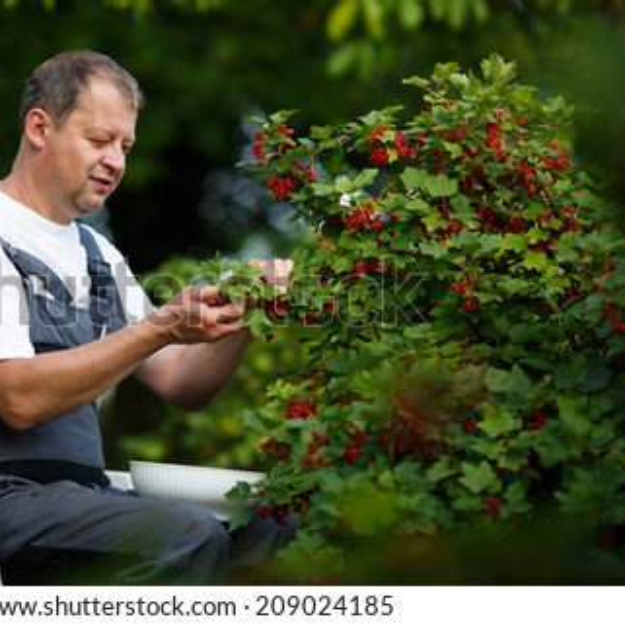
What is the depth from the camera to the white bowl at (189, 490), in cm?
552.3
